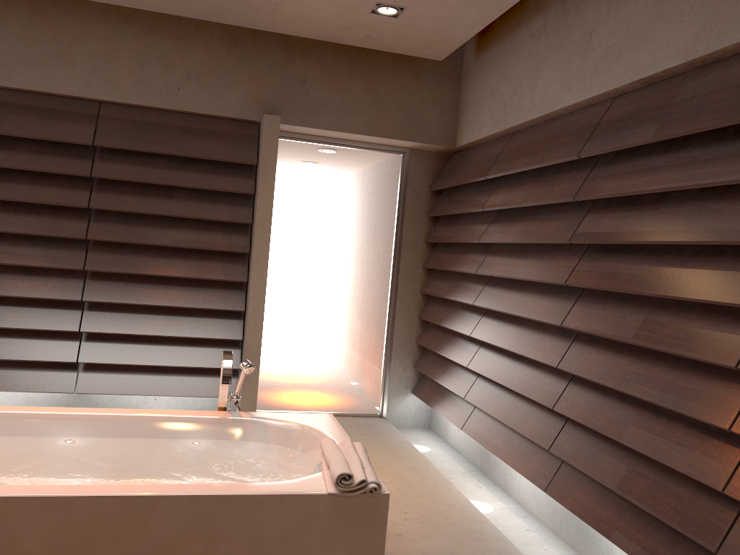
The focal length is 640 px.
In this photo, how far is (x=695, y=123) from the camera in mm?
2173

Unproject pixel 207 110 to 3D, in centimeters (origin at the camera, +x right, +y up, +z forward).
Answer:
(-103, 106, 409)

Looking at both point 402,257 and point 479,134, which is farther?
point 402,257

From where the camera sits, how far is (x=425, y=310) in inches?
186

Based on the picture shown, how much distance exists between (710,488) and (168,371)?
315 cm

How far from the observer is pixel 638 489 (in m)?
2.33

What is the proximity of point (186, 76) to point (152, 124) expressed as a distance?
37 centimetres

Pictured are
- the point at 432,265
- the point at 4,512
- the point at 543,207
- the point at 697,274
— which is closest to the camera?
the point at 4,512

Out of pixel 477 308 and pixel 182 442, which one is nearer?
pixel 182 442

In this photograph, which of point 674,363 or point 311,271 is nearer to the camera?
point 674,363

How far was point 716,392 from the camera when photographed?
2046 mm

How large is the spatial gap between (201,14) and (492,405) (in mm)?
2785

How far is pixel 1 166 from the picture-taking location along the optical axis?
3750 millimetres

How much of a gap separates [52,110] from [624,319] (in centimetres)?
344

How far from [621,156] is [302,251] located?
8.04 ft

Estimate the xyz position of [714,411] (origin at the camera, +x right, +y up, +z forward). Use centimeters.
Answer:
(108, -42, 201)

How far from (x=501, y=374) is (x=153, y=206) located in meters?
2.33

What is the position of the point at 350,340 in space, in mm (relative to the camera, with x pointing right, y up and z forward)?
(-146, -463, 4694)

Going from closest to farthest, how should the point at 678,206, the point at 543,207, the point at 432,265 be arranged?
1. the point at 678,206
2. the point at 543,207
3. the point at 432,265

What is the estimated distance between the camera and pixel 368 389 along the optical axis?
475cm

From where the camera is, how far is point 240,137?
4160 millimetres

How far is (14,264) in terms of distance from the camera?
3797mm

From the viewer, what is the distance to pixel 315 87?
424 centimetres
